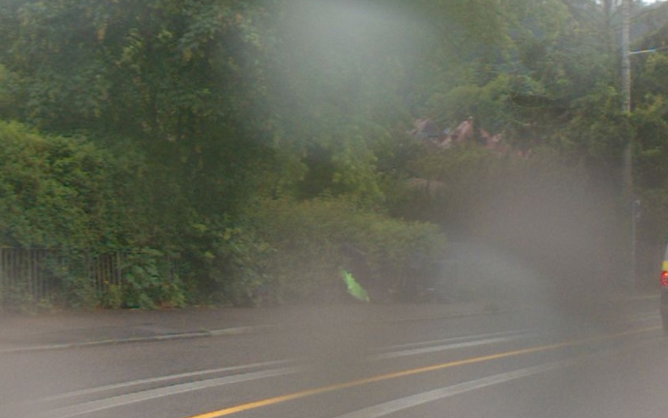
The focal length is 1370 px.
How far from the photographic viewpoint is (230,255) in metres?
23.5

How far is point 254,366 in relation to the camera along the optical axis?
1386cm

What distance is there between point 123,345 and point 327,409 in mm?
5239

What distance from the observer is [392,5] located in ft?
127

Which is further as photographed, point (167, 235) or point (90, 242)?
point (167, 235)

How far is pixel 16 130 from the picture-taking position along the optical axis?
18487 mm

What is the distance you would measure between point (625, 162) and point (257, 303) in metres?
30.2

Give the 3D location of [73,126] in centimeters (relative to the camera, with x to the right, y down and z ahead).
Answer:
(-414, -125, 2155)

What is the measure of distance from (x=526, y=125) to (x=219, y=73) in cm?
3172

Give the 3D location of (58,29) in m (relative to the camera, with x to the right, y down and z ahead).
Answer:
(-4.32, -2.70, 21.23)

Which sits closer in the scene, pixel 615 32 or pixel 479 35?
pixel 479 35

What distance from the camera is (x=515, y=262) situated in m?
41.0

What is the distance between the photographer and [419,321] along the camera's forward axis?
76.7ft

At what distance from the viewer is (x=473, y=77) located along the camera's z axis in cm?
3885

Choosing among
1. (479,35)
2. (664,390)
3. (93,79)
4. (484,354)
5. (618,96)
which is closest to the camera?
(664,390)

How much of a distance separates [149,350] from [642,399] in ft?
17.9

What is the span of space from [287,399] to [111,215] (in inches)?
375

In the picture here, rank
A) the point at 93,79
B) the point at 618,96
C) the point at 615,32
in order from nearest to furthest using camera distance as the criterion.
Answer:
the point at 93,79 → the point at 618,96 → the point at 615,32

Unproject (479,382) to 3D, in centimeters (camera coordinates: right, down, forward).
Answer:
(140, 161, 1342)

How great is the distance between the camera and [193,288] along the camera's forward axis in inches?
898

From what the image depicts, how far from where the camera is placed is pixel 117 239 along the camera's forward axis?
68.7ft

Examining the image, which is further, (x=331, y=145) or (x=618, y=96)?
(x=618, y=96)

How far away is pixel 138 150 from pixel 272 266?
16.0 feet
